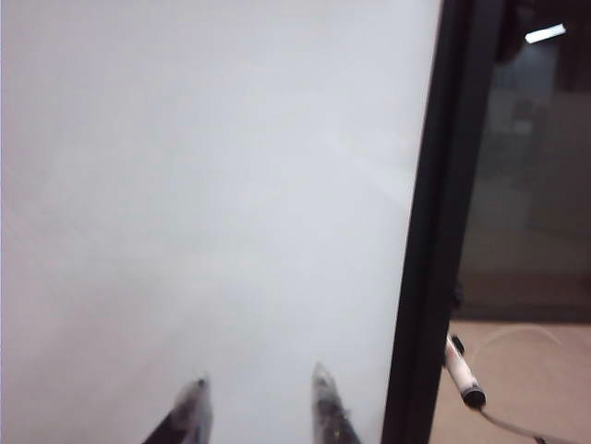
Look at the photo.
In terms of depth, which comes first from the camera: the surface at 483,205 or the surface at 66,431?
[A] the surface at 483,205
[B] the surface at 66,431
B
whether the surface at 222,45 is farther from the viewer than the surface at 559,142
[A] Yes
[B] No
B
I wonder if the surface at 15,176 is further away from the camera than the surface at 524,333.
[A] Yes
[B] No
B
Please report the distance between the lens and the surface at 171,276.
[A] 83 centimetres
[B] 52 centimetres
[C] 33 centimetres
C
